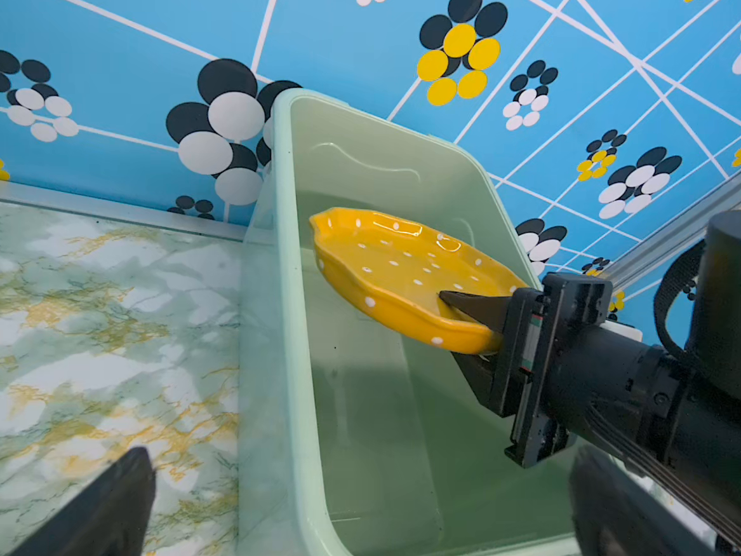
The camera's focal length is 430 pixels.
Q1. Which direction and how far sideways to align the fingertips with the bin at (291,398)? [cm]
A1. 3.3 cm to the left.

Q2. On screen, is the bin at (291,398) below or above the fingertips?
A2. Above.

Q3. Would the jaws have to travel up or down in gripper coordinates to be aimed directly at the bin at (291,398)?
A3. Down.

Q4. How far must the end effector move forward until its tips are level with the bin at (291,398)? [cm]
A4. 9.7 cm.

